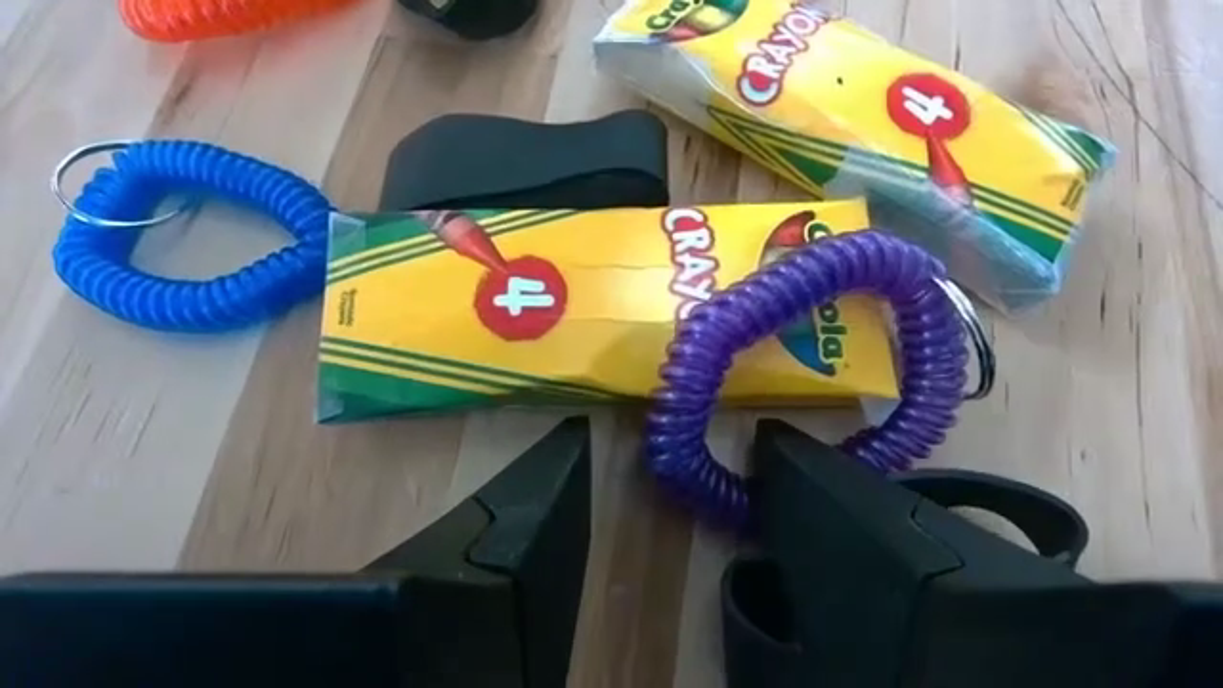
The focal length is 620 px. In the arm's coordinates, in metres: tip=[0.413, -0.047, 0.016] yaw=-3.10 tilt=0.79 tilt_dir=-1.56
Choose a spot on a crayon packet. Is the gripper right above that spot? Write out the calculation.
Crayon packet: pixel (574, 304)
Where the gripper would land: (673, 456)
Error right in the image ~ -0.017 m
Error up in the image ~ 0.020 m
Image right, in the arm's axes = (cos(yaw), sin(yaw)) = (cos(-3.10), sin(-3.10)) = (-0.999, -0.042)
Image up, in the arm's axes = (-sin(yaw), cos(yaw)) = (0.042, -0.999)
Move = error right * image right + error up * image up = -0.017 * (-0.999, -0.042) + 0.020 * (0.042, -0.999) = (0.018, -0.019) m
New position = tip + move = (0.413, -0.047) + (0.018, -0.019) = (0.431, -0.066) m
Length of the move = sqrt(0.018**2 + (-0.019)**2) = 0.026 m
Lined up (within 0.02 m)? 0.026 >= 0.02, so no
